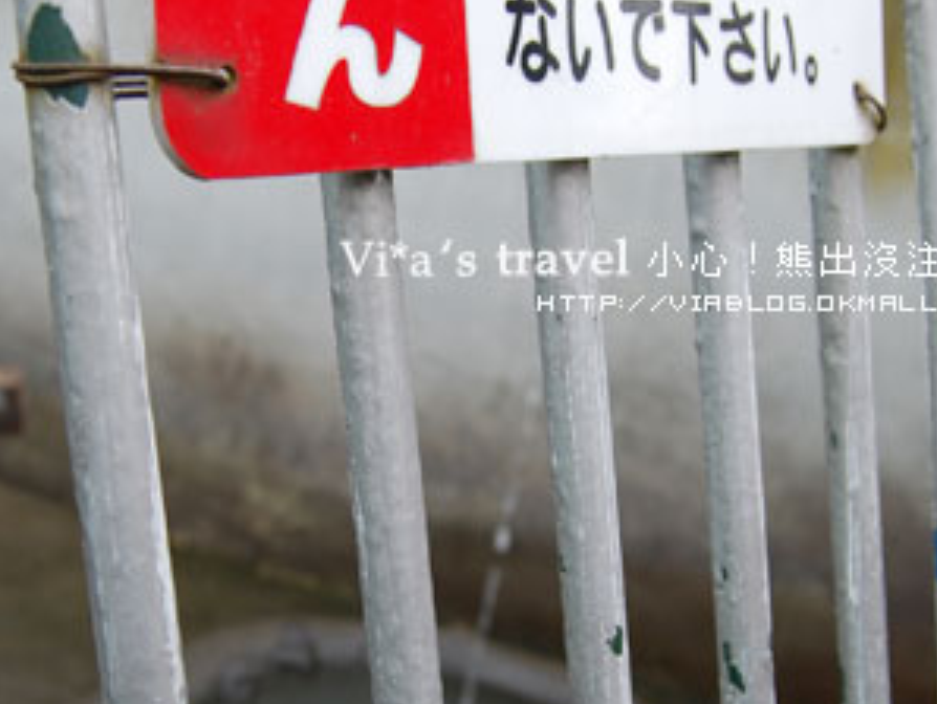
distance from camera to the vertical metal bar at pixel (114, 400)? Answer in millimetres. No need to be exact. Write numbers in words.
Nine hundred seventy-one millimetres

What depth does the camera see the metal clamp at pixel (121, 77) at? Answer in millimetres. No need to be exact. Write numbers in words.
Nine hundred fifty-five millimetres

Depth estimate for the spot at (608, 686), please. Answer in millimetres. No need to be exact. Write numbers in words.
One thousand one hundred eighteen millimetres

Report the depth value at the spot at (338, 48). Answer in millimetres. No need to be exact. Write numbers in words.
One thousand five millimetres

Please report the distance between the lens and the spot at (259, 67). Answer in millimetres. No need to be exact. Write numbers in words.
Nine hundred eighty-one millimetres

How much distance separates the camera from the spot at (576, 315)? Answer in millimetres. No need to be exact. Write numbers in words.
One thousand ninety-nine millimetres

